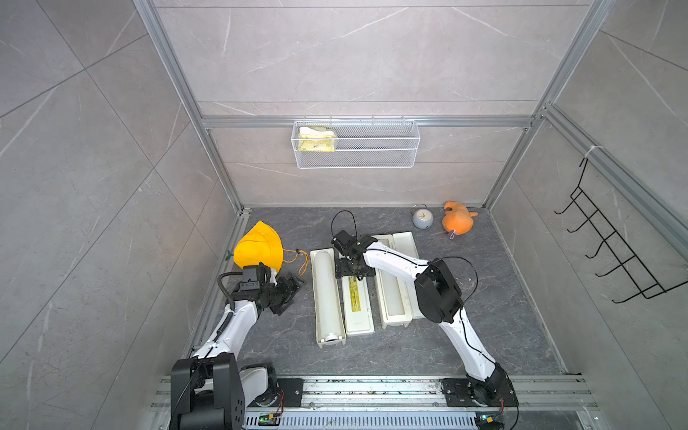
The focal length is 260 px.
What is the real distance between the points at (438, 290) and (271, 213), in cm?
86.0
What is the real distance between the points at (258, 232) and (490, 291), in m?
0.945
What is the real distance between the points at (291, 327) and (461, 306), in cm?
54.7
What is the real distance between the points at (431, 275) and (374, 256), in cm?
14.9
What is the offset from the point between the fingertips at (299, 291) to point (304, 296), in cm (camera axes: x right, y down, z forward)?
0.4, 3.5, 7.1
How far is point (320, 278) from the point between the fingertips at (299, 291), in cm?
8.7
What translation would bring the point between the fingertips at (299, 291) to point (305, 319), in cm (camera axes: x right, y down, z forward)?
1.5, 10.1, 2.0
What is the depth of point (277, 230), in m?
1.143
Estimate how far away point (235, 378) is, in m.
0.430
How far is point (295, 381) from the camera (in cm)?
76.6
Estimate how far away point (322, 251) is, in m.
1.001
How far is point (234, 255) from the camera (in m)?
1.029
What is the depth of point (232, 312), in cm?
54.7
